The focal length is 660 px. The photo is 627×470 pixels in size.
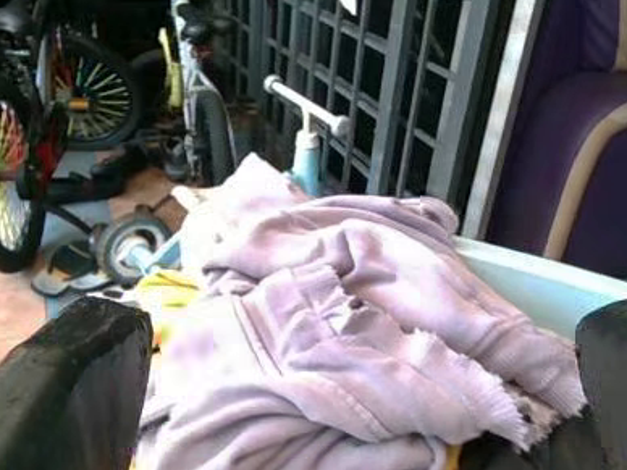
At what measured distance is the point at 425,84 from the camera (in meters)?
1.27

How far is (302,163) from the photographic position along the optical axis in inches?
56.27

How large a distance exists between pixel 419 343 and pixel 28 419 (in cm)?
24.2

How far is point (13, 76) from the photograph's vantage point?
1.49 metres

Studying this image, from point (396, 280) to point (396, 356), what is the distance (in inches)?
2.36

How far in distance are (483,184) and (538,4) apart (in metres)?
0.34

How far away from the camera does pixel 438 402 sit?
0.891 feet

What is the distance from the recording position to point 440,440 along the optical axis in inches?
10.70

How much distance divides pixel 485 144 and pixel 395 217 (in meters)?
0.90

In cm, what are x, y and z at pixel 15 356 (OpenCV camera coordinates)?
(-3.4, 1.4, 7.5)

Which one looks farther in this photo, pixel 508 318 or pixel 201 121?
pixel 201 121

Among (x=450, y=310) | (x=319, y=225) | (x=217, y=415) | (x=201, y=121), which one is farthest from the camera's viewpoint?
(x=201, y=121)

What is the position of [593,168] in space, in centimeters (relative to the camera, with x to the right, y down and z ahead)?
(58.3, -13.6, 137.3)

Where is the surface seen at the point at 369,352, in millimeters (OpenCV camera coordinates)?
(24, 52, 285)

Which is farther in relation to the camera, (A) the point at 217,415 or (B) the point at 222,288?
(B) the point at 222,288

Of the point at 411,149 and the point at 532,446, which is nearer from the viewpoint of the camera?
the point at 532,446

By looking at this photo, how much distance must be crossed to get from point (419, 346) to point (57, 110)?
61.25 inches

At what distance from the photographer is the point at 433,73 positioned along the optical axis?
124.5cm

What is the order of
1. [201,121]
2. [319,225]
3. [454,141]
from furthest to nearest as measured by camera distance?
[201,121]
[454,141]
[319,225]

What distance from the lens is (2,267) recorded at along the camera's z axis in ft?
4.53

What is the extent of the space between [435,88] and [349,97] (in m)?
0.26

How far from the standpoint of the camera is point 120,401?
8.7 cm

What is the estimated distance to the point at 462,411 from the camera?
27.2cm
